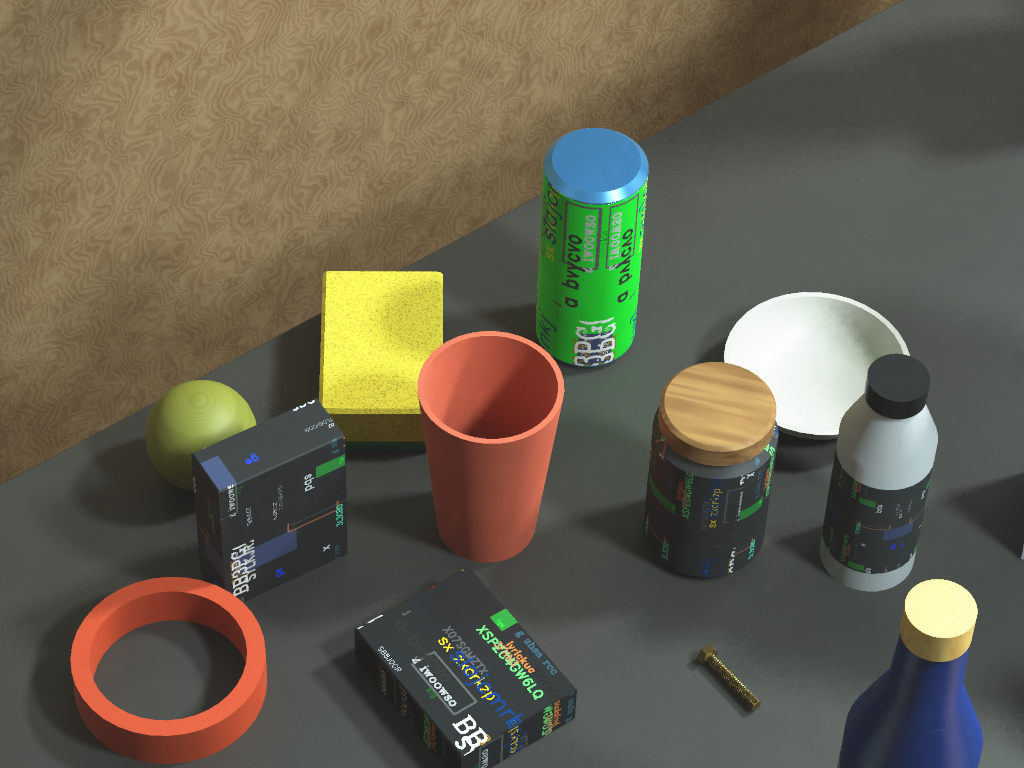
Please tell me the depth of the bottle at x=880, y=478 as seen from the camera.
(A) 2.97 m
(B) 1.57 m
B
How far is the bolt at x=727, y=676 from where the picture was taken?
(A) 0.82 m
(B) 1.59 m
B
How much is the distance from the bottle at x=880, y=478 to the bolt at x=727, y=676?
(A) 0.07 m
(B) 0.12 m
B
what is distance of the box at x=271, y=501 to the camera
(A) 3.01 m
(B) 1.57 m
B
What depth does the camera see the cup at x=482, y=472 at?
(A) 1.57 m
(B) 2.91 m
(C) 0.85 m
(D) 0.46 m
A
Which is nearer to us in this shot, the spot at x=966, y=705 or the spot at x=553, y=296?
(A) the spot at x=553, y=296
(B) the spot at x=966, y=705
B
